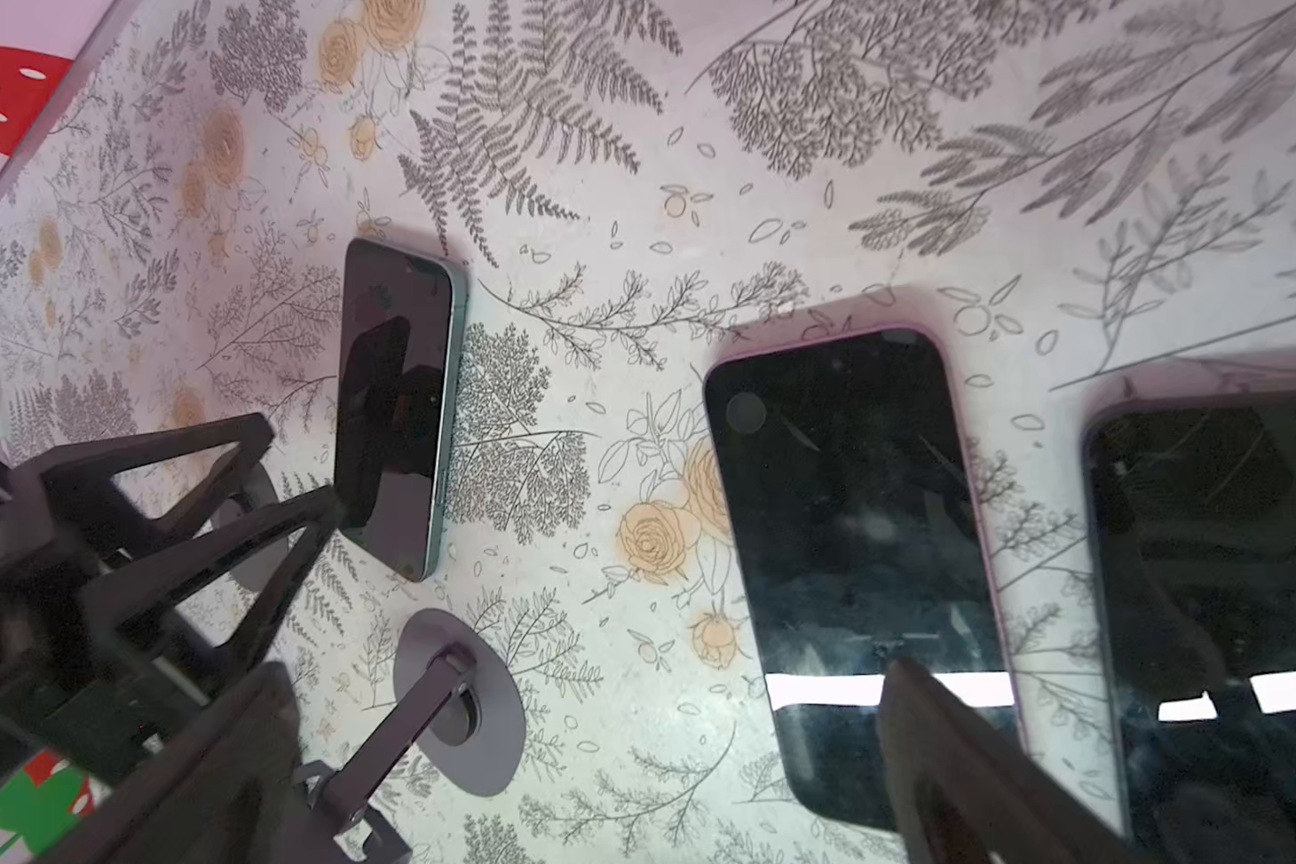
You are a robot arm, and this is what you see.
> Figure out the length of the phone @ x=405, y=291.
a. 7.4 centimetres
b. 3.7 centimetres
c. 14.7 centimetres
c.
